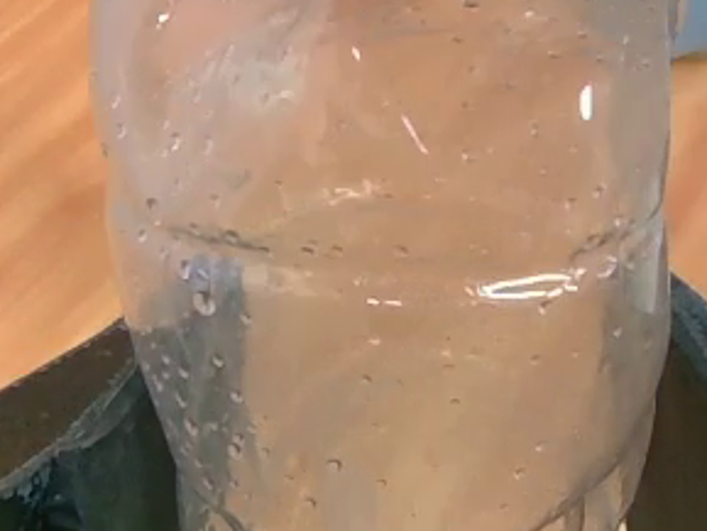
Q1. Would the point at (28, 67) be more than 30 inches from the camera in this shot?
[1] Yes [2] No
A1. [2] No

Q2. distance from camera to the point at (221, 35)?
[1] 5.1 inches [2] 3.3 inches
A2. [2] 3.3 inches

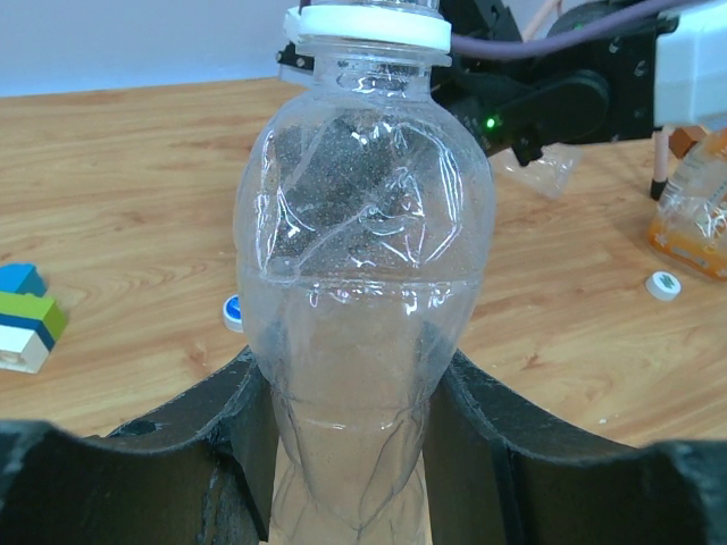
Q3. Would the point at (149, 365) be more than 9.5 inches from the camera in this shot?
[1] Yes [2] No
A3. [1] Yes

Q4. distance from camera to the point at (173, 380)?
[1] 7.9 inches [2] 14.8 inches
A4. [2] 14.8 inches

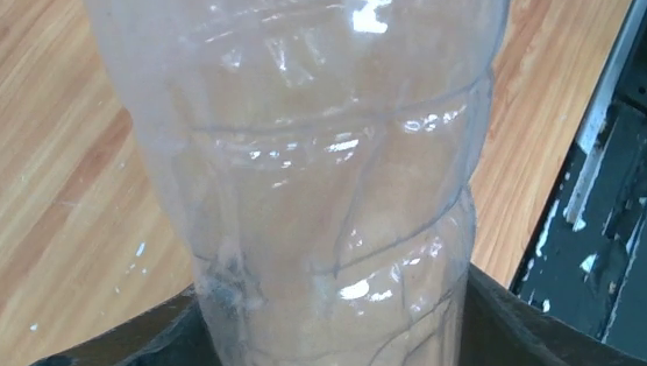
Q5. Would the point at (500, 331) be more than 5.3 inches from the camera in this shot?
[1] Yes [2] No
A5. [2] No

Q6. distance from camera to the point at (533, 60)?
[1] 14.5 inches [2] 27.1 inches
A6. [1] 14.5 inches

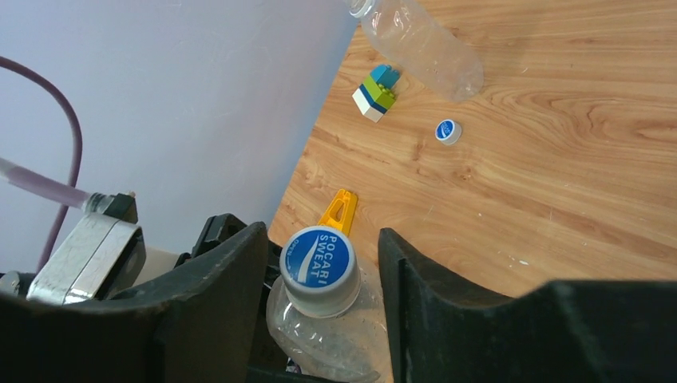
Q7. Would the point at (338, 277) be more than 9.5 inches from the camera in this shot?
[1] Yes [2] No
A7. [2] No

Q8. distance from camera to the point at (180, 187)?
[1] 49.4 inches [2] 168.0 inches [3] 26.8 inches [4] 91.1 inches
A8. [3] 26.8 inches

